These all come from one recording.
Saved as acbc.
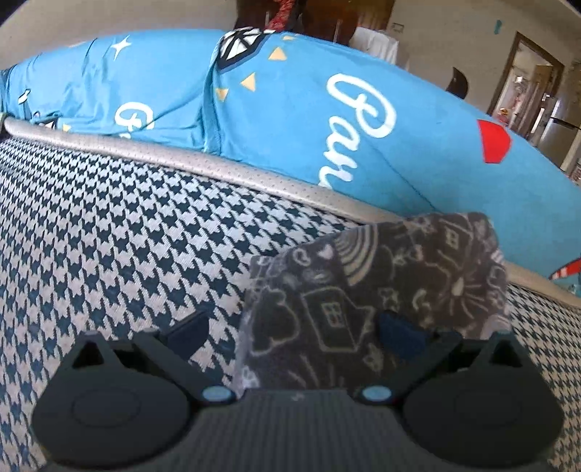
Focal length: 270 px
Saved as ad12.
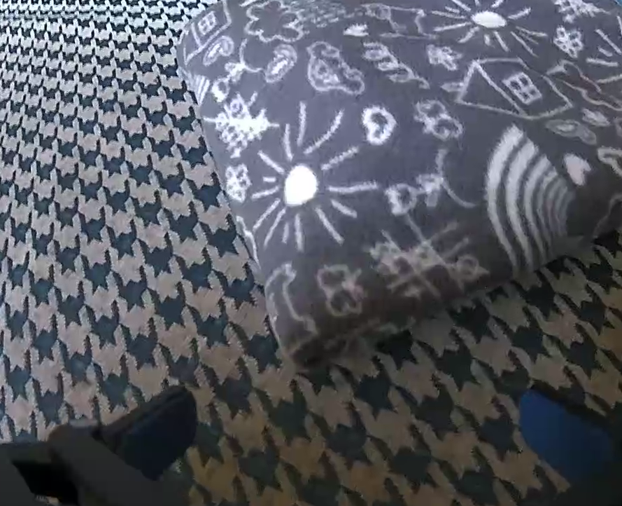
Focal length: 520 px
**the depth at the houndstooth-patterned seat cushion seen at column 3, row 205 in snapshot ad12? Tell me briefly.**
It's roughly 0.287 metres from the lens.

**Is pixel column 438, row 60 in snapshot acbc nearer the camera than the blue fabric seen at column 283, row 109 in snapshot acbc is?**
No

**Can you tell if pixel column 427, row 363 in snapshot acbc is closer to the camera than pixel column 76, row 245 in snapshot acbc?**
Yes

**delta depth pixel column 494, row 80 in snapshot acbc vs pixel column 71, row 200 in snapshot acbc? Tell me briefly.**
by 2.103 metres

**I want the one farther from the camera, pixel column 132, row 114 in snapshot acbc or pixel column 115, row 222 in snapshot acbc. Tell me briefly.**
It would be pixel column 132, row 114 in snapshot acbc.

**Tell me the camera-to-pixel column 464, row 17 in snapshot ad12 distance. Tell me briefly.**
Looks like 0.229 metres.

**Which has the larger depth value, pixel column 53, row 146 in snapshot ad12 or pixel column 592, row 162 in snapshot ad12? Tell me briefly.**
Pixel column 53, row 146 in snapshot ad12 sits farther back.

